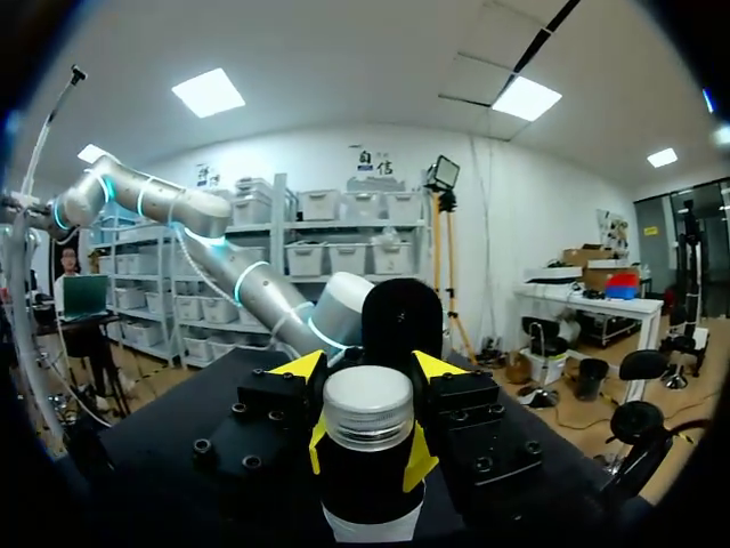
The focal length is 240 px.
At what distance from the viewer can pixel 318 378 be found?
0.097 m

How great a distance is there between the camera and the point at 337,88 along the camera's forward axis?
1.685 meters

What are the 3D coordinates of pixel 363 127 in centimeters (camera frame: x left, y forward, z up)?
(9.1, 225.5, 158.9)

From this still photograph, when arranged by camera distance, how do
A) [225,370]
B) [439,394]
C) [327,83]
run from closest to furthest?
[439,394], [225,370], [327,83]

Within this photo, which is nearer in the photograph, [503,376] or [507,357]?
[503,376]

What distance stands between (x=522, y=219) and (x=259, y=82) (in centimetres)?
301.2

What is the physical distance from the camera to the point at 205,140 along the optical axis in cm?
212.2

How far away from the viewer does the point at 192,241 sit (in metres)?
0.390

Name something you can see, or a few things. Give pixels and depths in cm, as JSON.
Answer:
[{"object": "cap", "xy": [367, 405], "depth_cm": 8.3}]

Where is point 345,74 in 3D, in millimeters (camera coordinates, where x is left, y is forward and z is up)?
(225, 1504, 1683)

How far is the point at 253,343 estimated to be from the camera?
1.747 metres

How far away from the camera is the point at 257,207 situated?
1742 mm

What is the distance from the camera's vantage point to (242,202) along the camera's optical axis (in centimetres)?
169.0

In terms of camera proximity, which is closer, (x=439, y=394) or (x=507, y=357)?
(x=439, y=394)

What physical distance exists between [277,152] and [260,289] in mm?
2441

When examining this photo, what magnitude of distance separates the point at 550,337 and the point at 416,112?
2.330m

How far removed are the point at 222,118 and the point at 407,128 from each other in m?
2.052

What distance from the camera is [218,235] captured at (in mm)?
423
